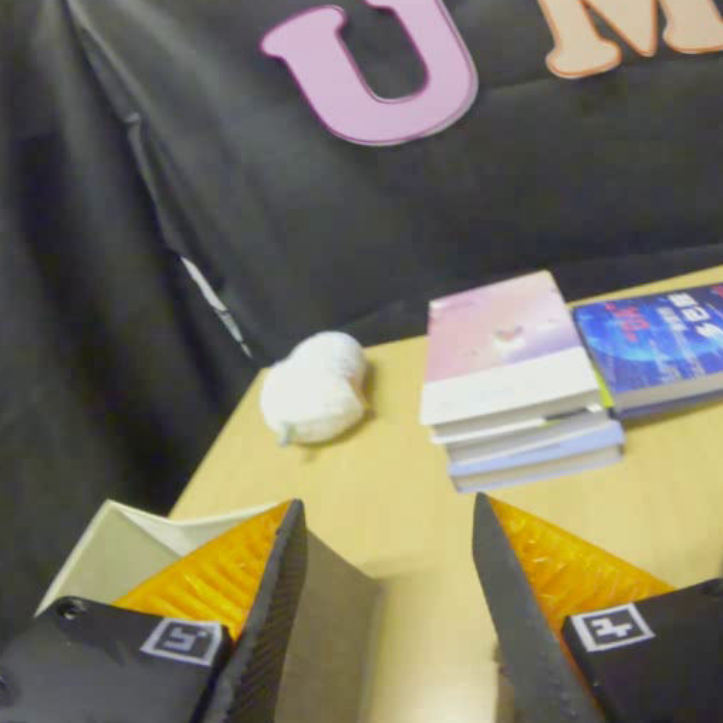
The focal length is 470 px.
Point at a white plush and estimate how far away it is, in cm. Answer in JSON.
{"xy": [311, 398], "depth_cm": 52.9}
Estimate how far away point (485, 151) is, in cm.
65.4
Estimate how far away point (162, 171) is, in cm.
71.3
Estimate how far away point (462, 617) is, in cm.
29.7
